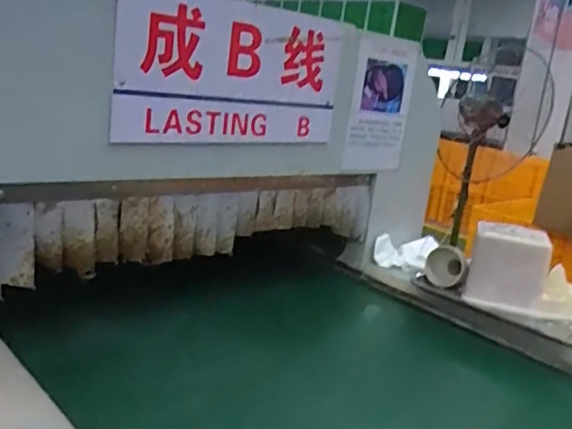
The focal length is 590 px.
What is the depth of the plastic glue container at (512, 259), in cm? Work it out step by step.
Edges: (517, 225), (500, 303)
Physical span ≈ 16.5 cm
Apparent span = √((517 − 500)² + (303 − 225)²) = 80 px
Distance = focal length × physical span / apparent span = 590 × 16.5 / 80 = 121.7 cm
